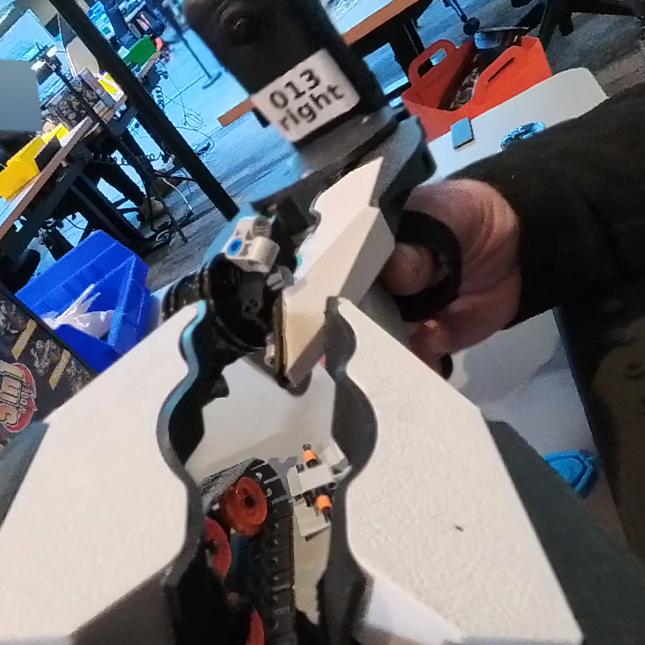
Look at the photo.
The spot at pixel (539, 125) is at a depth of 50.5 cm.
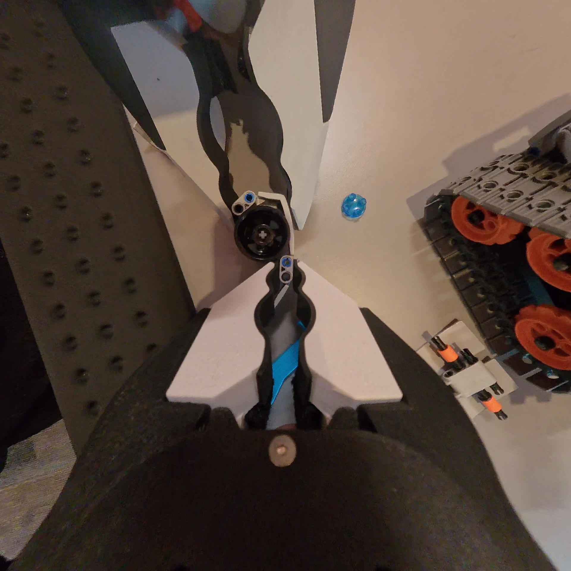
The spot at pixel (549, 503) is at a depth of 15.6 cm.
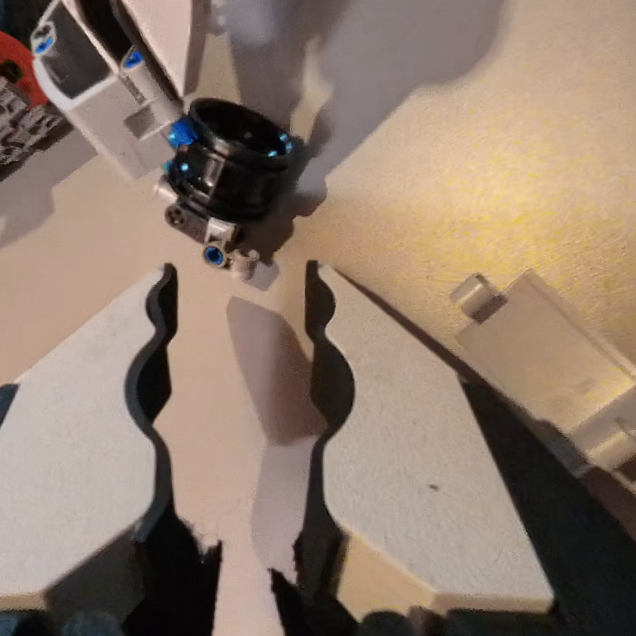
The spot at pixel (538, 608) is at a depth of 6.5 cm.
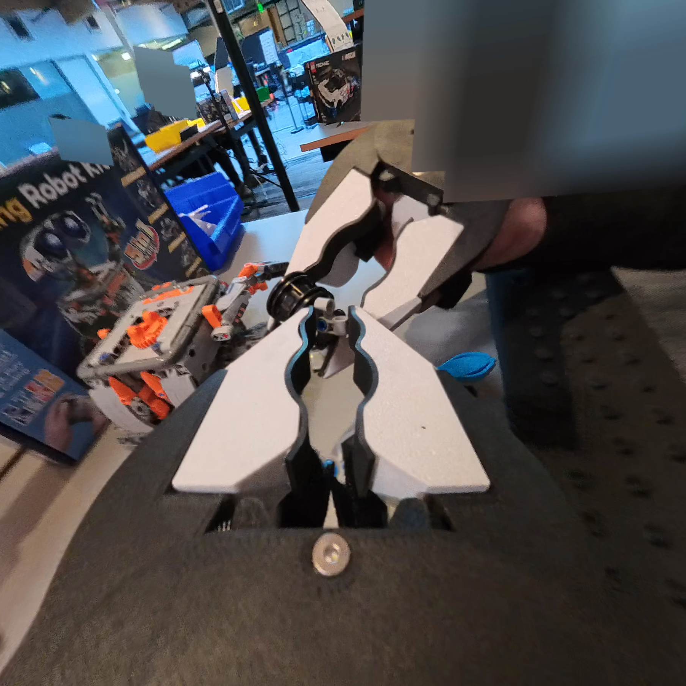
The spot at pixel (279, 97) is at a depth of 486.3 cm.
